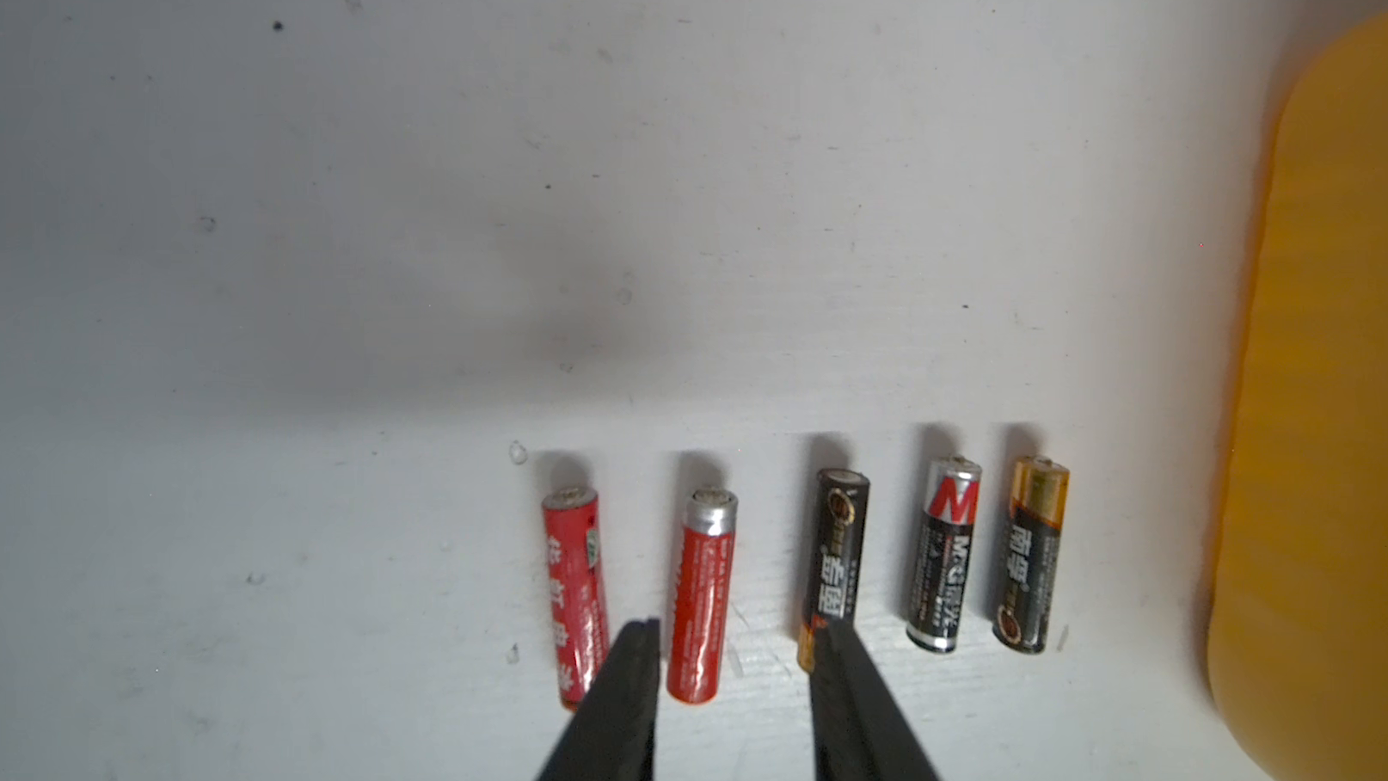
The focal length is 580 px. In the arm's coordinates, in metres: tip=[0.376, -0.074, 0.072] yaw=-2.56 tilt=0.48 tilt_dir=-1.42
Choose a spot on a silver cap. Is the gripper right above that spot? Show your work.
Silver cap: pixel (712, 513)
Spot straight below the gripper: (701, 532)
Error right in the picture ≈ 0.003 m
Error up in the picture ≈ 0.004 m
Picture right, in the arm's axes = (cos(yaw), sin(yaw)) = (cos(-2.56), sin(-2.56)) = (-0.836, -0.549)
Picture up, in the arm's axes = (-sin(yaw), cos(yaw)) = (0.549, -0.836)
Move = error right × picture right + error up × picture up = 0.003 × (-0.836, -0.549) + 0.004 × (0.549, -0.836) = (0.000, -0.005) m
Goal = tip + move = (0.376, -0.074) + (0.000, -0.005) = (0.376, -0.079) m
Length of the move = √(0.000² + (-0.005)²) = 0.005 m
Lined up (within 0.02 m)? 0.005 < 0.02, so yes
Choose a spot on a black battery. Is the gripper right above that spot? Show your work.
Black battery: pixel (836, 561)
Spot straight below the gripper: (701, 532)
Error right in the picture ≈ 0.034 m
Error up in the picture ≈ -0.009 m
Picture right, in the arm's axes = (cos(yaw), sin(yaw)) = (cos(-2.56), sin(-2.56)) = (-0.836, -0.549)
Picture up, in the arm's axes = (-sin(yaw), cos(yaw)) = (0.549, -0.836)
Move = error right × picture right + error up × picture up = 0.034 × (-0.836, -0.549) + (-0.009) × (0.549, -0.836) = (-0.033, -0.011) m
Goal = tip + move = (0.376, -0.074) + (-0.033, -0.011) = (0.343, -0.085) m
Length of the move = √((-0.033)² + (-0.011)²) = 0.035 m
Lined up (within 0.02 m)? 0.035 ≥ 0.02, so no
